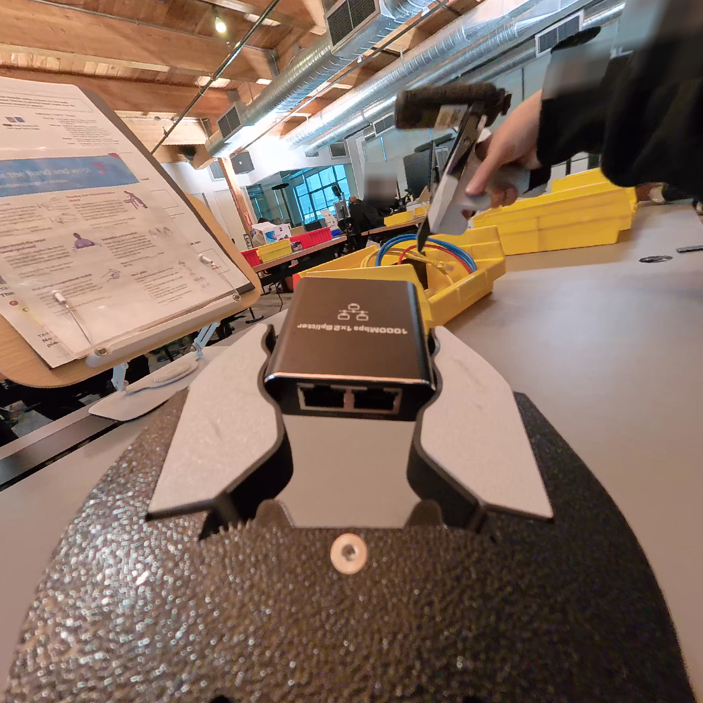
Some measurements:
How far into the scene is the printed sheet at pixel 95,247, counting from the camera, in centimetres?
39.4 cm

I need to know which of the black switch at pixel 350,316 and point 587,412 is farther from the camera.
point 587,412

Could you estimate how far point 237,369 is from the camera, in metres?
0.096 m

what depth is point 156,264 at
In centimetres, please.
43.4 cm

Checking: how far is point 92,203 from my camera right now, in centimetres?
41.4 cm

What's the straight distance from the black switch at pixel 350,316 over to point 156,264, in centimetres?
44.9 cm

